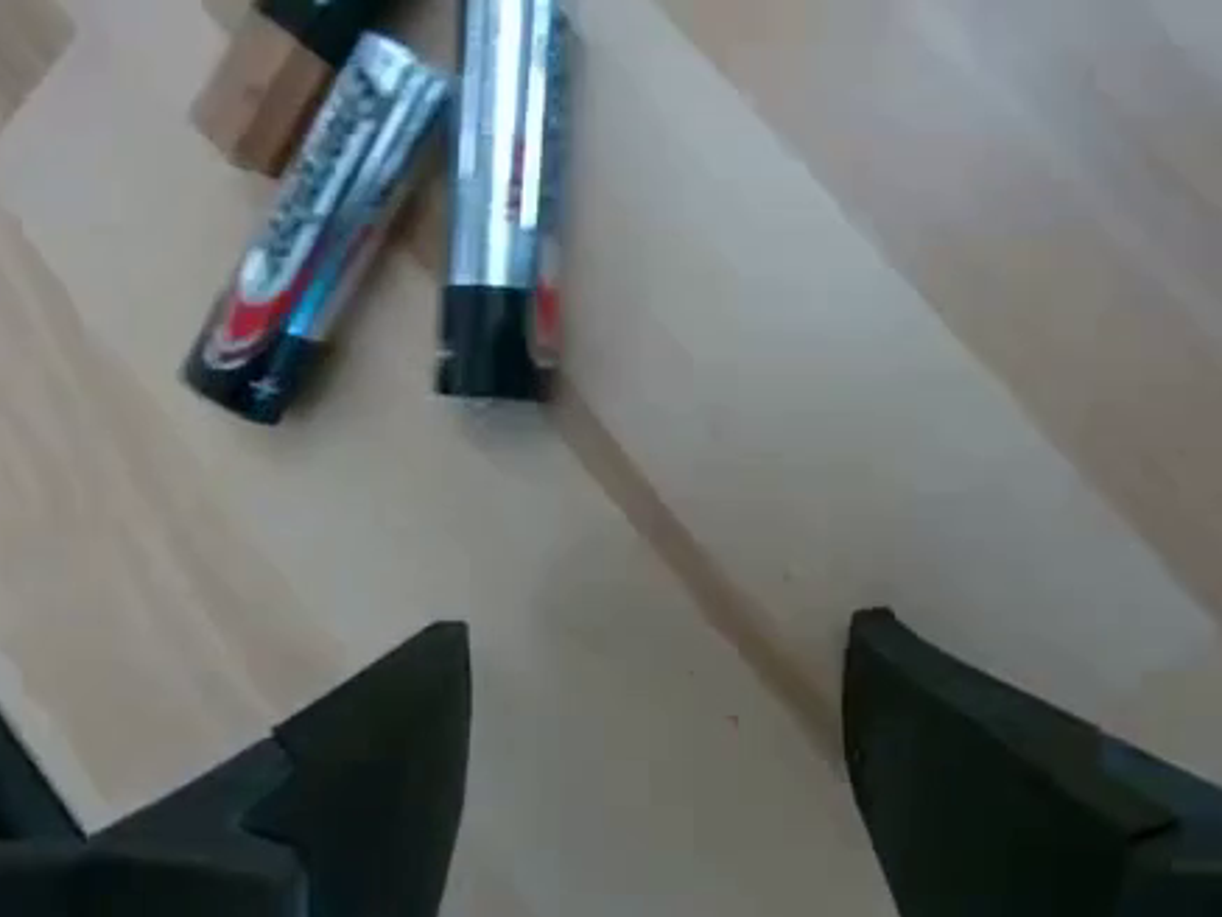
Determine the physical width of the black-and-copper battery at (350,177). Reply in plain English.
Answer:
My estimate is 11 mm.
What's the overall length of the black-and-copper battery at (350,177)? Reply in plain English.
Answer:
45 mm, roughly.
Depth estimate for the black-and-copper battery at (350,177), please. Reply in plain English.
Answer:
It's roughly 102 mm from the lens.
